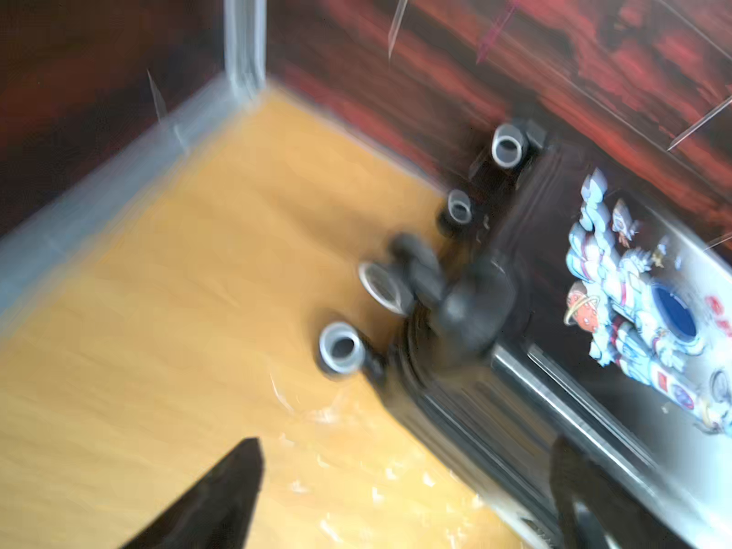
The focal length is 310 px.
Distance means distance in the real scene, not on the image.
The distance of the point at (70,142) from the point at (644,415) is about 64.5 cm.
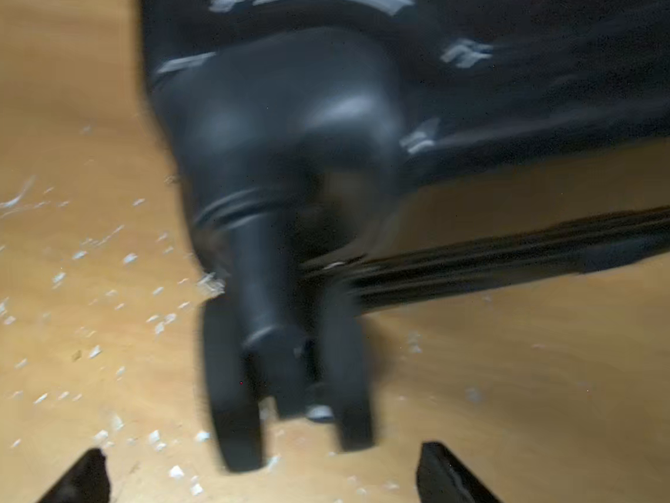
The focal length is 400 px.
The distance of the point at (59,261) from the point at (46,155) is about 11.4 cm.
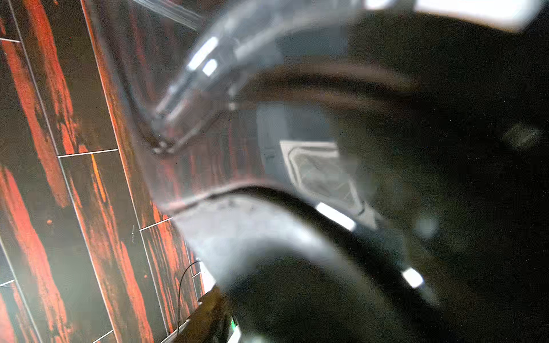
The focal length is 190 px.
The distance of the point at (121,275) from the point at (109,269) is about 3.5 cm.
